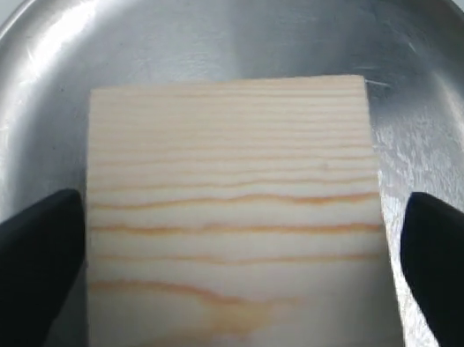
Q1. Along the line the hand is pointing, how far ahead of the fingertips does the plate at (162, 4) lie? No need to be exact.
A1. 128 millimetres

Q2. I'm trying to aim at the plate — tell me the sideways and up/down shift. No need to be exact.
A2. left by 38 millimetres; up by 53 millimetres

